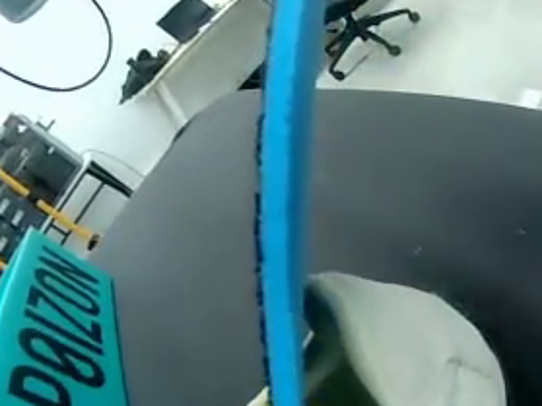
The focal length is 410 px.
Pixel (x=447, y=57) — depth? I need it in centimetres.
176.3 centimetres.
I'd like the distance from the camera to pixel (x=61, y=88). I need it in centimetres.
254.2 centimetres.
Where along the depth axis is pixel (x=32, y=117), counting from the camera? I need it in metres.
2.500 metres.
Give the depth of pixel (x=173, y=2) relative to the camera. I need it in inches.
106.7 inches.
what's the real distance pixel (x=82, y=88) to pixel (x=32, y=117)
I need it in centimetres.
41.3 centimetres.
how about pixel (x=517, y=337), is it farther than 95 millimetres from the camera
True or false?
True.
